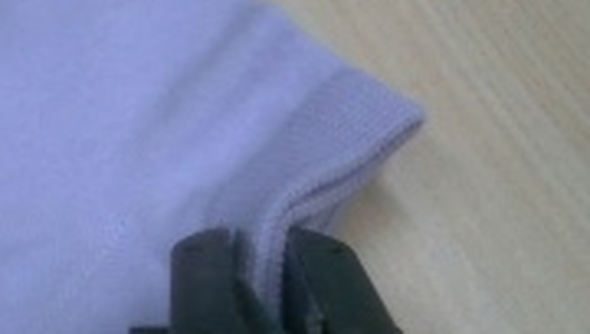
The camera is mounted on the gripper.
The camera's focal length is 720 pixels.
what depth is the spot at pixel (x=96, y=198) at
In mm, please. 112 mm
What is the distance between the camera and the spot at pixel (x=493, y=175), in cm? 13.4 cm
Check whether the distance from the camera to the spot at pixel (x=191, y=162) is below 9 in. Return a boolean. True
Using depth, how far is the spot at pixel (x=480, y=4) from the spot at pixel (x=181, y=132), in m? 0.072 m
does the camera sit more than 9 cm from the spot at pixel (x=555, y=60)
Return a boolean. True
